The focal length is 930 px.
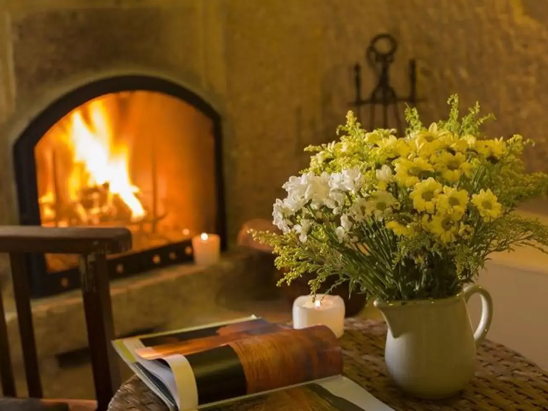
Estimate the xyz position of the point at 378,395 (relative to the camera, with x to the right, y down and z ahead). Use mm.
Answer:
(140, 255, 1256)

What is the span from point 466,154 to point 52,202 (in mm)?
1785

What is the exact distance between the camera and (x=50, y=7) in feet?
8.68

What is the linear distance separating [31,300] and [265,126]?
38.9 inches

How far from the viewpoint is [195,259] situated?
3023mm

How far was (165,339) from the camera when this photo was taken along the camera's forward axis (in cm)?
137

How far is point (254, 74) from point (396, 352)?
2.01 meters

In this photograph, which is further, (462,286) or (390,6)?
(390,6)

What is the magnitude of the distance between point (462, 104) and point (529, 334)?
3.99 ft

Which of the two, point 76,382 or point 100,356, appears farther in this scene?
point 76,382

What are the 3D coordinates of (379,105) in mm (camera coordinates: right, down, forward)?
(365, -346, 3203)

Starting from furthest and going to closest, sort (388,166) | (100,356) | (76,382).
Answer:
(76,382)
(100,356)
(388,166)

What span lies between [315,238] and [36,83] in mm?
1660

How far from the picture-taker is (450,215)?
3.64 feet

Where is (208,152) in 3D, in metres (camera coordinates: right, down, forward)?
(-0.22, -0.18, 3.10)

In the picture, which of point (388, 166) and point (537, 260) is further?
point (537, 260)

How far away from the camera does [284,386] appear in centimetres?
125

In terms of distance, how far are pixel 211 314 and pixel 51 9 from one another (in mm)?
1048

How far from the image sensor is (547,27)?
2.71m

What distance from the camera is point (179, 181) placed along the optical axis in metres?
3.07

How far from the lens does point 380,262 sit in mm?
1203

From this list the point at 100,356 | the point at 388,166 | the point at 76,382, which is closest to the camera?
the point at 388,166

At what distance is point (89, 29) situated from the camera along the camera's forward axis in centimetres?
274
